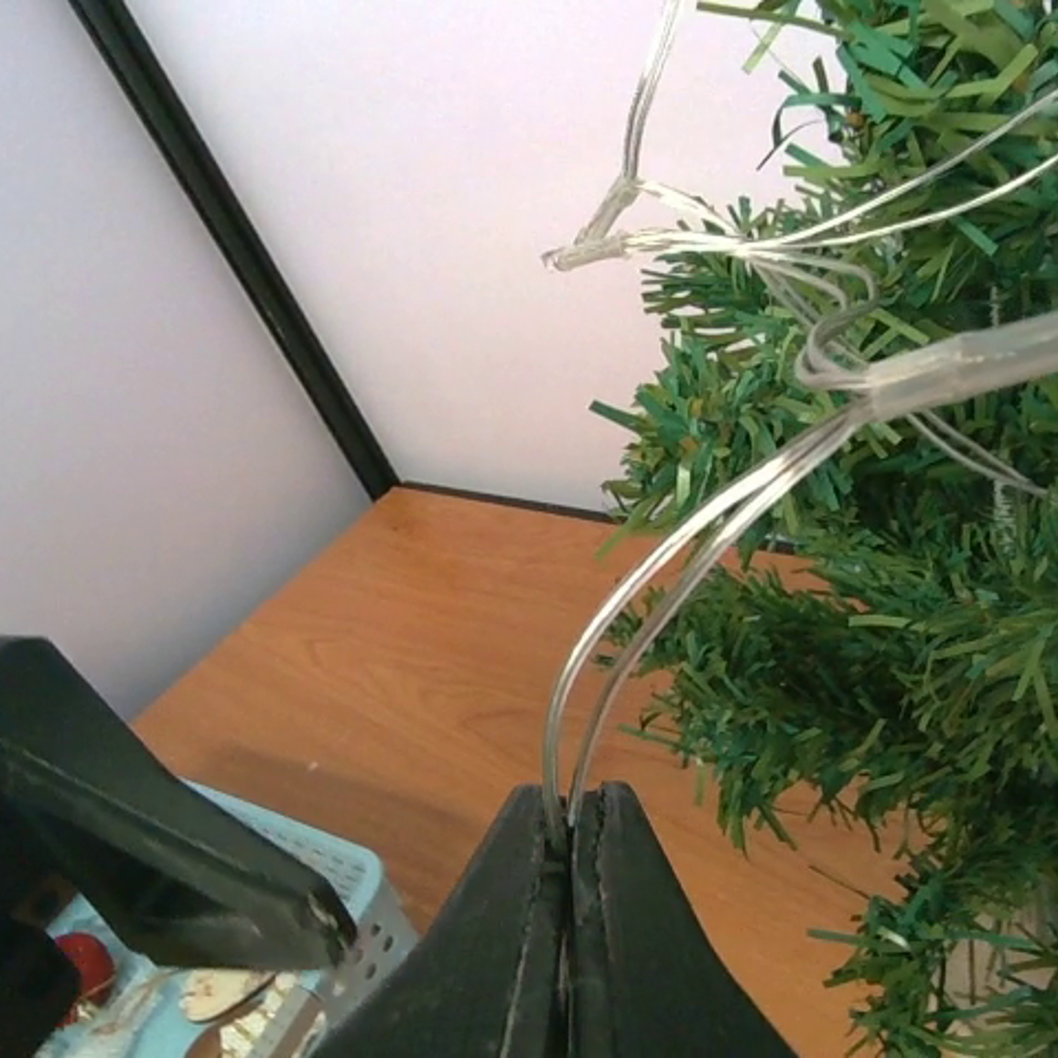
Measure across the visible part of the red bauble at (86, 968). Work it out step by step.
Physical size ~ 3.8 cm
Edge pixels: (83, 934), (90, 1004)
Apparent size = sqrt((90 - 83)**2 + (1004 - 934)**2) = 70 px
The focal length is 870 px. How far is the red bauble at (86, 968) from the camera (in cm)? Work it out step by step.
Distance from the camera = focal length * physical size / apparent size = 870 * 3.8 / 70 = 47.2 cm
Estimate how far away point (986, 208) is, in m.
0.13
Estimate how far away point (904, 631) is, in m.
0.17
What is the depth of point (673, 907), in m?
0.07
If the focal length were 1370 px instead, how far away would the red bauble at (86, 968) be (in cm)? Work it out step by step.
Distance from the camera = focal length * physical size / apparent size = 1370 * 3.8 / 70 = 74.4 cm
